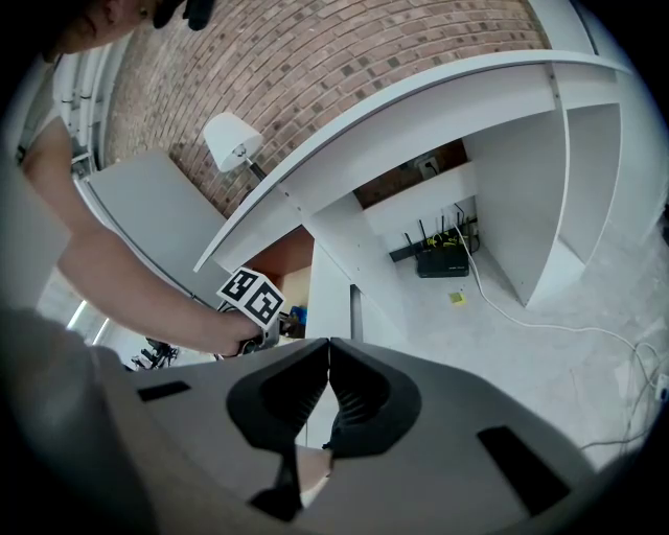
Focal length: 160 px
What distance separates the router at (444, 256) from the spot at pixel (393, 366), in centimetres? approx 86.7 cm
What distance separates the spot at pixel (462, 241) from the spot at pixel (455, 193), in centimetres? approx 28.1 cm
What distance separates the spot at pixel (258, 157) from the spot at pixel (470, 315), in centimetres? approx 121.7 cm
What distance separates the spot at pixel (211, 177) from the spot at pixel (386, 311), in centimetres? approx 116.1 cm
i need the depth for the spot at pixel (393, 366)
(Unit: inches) It's about 2.4 in away.
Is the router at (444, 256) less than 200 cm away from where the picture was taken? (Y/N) Y
